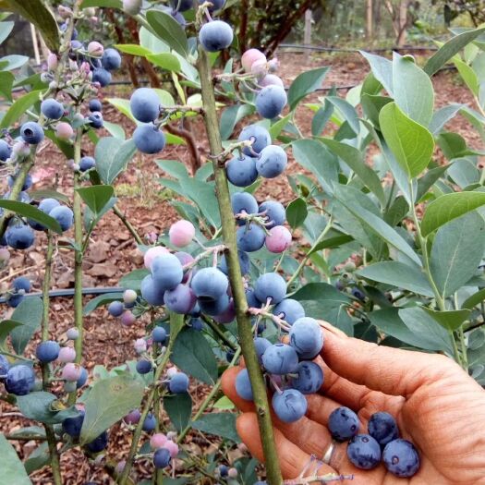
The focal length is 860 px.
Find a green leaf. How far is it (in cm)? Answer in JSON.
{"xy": [457, 252], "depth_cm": 42.3}
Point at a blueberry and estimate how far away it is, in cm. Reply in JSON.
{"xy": [307, 337], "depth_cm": 35.7}
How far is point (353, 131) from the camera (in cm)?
54.3
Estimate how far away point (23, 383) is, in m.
0.426
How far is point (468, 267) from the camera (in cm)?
42.0
